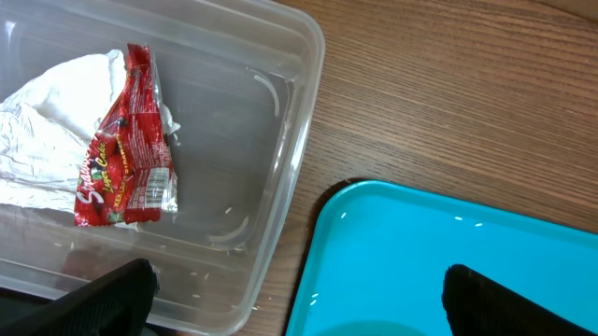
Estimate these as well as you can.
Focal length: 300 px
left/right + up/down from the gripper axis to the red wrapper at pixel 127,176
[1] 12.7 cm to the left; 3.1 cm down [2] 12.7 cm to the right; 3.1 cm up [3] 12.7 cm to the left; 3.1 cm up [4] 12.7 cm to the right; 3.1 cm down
[1] 12.7 cm to the left; 3.1 cm down
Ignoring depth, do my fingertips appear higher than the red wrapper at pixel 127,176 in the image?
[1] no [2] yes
[1] no
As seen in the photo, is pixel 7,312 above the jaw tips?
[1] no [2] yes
[1] no
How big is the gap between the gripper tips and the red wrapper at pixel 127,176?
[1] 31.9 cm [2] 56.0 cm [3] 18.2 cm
[3] 18.2 cm
